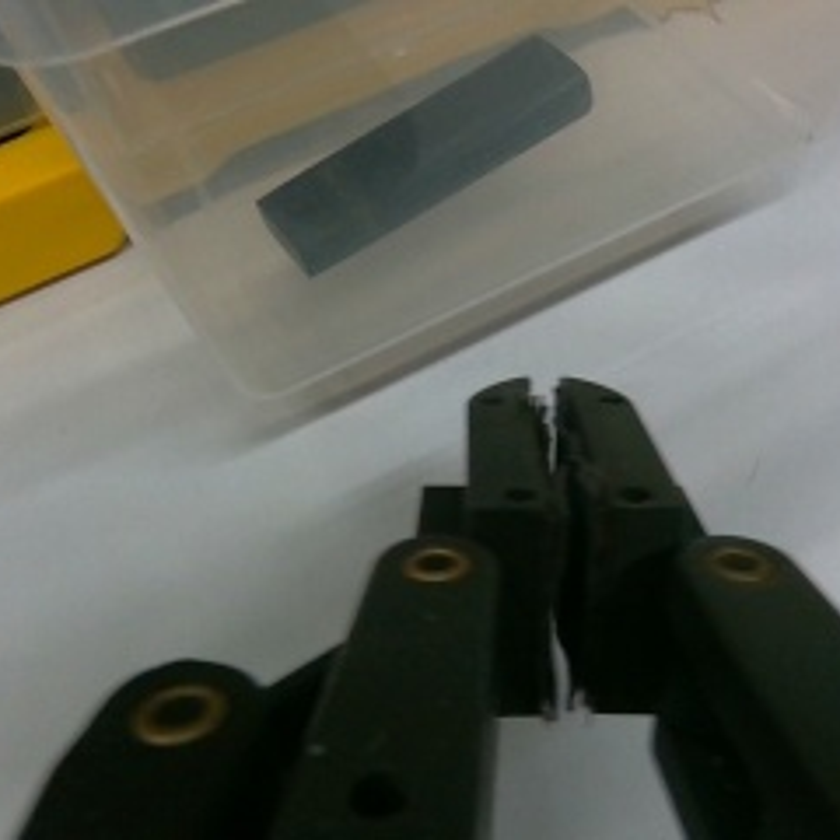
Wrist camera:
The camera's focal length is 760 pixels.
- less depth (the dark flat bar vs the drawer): the dark flat bar
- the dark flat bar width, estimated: 1.6 centimetres
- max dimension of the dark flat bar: 6.1 centimetres
